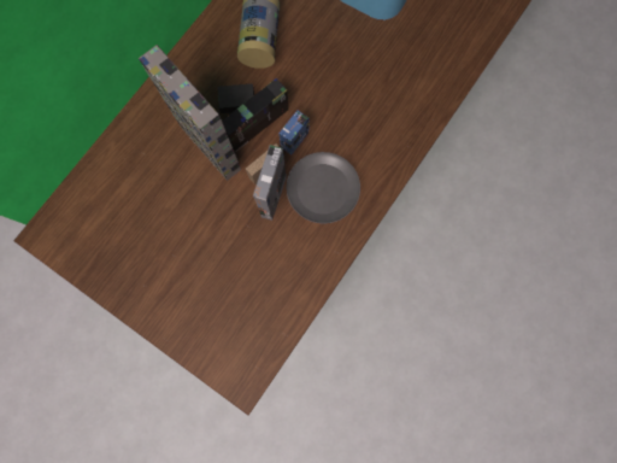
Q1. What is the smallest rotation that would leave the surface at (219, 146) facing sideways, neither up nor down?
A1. 0 degrees

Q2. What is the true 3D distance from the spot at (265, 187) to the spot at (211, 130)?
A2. 12 centimetres

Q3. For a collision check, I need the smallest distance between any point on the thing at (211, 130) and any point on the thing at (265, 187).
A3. 6 centimetres

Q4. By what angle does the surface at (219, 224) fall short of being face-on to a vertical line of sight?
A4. 0 degrees

